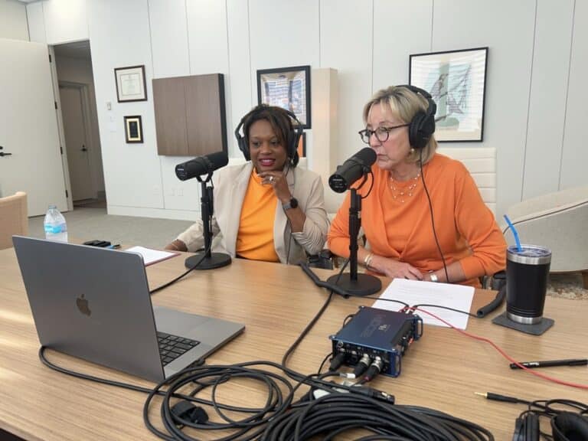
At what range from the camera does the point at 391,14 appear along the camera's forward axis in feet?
12.7

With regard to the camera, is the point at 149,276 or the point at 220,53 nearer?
the point at 149,276

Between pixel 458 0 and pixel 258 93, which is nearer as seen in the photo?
pixel 458 0

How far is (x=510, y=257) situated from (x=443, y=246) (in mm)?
595

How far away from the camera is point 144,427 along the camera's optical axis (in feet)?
2.07

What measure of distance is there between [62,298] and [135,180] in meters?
5.10

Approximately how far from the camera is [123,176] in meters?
5.65

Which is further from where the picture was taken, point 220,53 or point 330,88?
point 220,53

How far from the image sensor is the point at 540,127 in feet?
11.6

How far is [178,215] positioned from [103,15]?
2.67 m

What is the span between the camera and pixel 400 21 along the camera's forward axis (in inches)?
152

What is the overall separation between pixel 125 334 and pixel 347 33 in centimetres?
400

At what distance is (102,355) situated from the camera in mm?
795

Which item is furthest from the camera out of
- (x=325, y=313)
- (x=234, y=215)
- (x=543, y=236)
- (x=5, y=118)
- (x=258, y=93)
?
(x=5, y=118)

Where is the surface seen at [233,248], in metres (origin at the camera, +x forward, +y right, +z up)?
(1.68, -0.24, -0.11)

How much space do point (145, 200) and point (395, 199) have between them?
4625 millimetres

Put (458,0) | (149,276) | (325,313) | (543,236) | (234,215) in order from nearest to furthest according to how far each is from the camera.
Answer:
(325,313), (149,276), (234,215), (543,236), (458,0)

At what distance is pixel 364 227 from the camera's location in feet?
5.21

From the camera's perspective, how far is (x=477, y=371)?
2.44 feet

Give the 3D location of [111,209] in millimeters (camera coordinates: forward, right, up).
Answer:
(5863, -2545, 155)

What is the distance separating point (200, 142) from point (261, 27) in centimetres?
144

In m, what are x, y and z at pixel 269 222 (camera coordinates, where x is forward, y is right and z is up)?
(1.70, -0.10, -0.01)

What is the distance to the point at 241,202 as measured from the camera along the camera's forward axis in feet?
5.63
